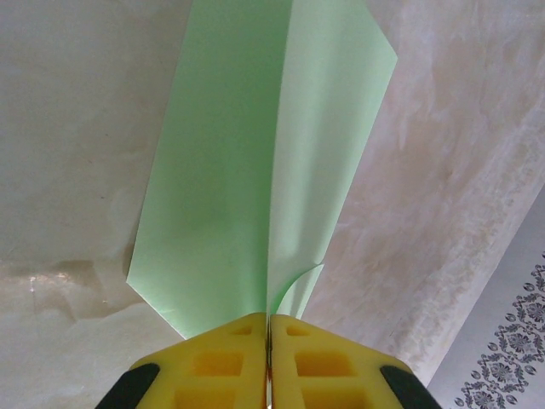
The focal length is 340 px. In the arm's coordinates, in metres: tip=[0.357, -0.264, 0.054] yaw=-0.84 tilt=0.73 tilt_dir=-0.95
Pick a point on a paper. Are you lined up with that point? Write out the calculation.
Paper: pixel (273, 104)
Where the gripper would land if it went straight down: (202, 267)
Error right in the image ≈ 0.032 m
Error up in the image ≈ 0.051 m
Image right, in the arm's axes = (cos(yaw), sin(yaw)) = (cos(-0.84), sin(-0.84)) = (0.667, -0.745)
Image up, in the arm's axes = (-sin(yaw), cos(yaw)) = (0.745, 0.667)
Move = error right × image right + error up × image up = 0.032 × (0.667, -0.745) + 0.051 × (0.745, 0.667) = (0.059, 0.010) m
New position = tip + move = (0.357, -0.264) + (0.059, 0.010) = (0.416, -0.254) m
Distance to move = √(0.059² + 0.010²) = 0.060 m
Lined up (within 0.02 m)? 0.060 ≥ 0.02, so no
